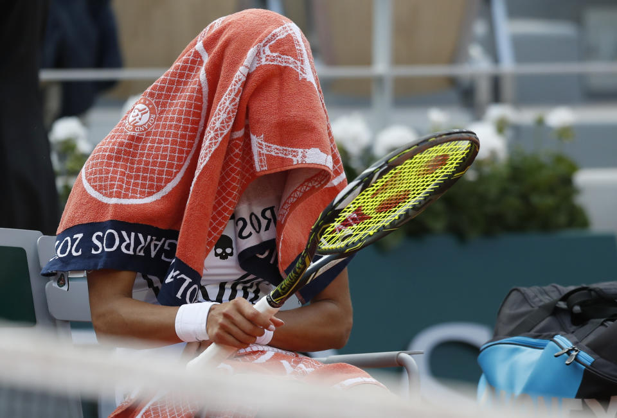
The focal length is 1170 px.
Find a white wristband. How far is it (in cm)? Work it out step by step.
Position in the image: (193, 321)
Edges: (184, 341), (202, 302)
Size in pixels = √((202 - 184)² + (341 - 302)²) = 43 px
Actual size ≈ 7.1 cm
Distance = focal length × actual size / size in pixels = 1170 × 7.1 / 43 = 193.2 cm
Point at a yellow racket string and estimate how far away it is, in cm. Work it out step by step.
Position in the image: (394, 194)
Edges: (320, 248), (469, 142)
Size in pixels = √((469 - 320)² + (248 - 142)²) = 183 px
Actual size ≈ 31.0 cm
Distance = focal length × actual size / size in pixels = 1170 × 31.0 / 183 = 198.2 cm
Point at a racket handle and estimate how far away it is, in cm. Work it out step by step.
Position in the image: (224, 350)
Edges: (187, 368), (270, 305)
Size in pixels = √((270 - 187)² + (368 - 305)²) = 104 px
Actual size ≈ 16.7 cm
Distance = focal length × actual size / size in pixels = 1170 × 16.7 / 104 = 187.9 cm
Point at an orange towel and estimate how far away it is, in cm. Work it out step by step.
Position in the image: (205, 156)
Edges: (48, 274), (310, 58)
Size in pixels = √((310 - 48)² + (274 - 58)²) = 340 px
Actual size ≈ 58.8 cm
Distance = focal length × actual size / size in pixels = 1170 × 58.8 / 340 = 202.3 cm
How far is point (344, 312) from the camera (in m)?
2.191
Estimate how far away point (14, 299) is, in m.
2.126
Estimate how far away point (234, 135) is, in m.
2.044
